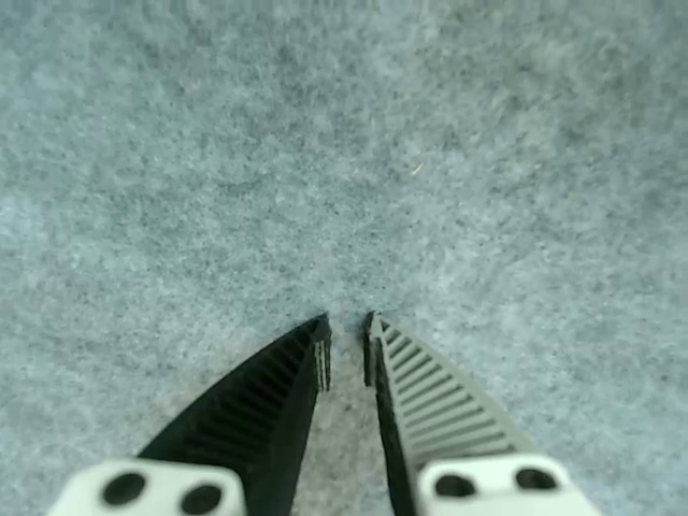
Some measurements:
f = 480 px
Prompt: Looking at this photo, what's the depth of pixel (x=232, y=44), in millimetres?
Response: I'd estimate 120 mm.

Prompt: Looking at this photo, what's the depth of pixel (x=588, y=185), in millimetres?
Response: I'd estimate 118 mm.

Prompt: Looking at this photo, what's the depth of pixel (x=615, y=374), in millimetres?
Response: I'd estimate 131 mm.

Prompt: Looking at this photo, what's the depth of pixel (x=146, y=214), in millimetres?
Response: I'd estimate 132 mm.

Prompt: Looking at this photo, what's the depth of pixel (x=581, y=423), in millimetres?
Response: I'd estimate 137 mm.

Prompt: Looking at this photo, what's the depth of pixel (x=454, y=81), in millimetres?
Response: I'd estimate 108 mm.

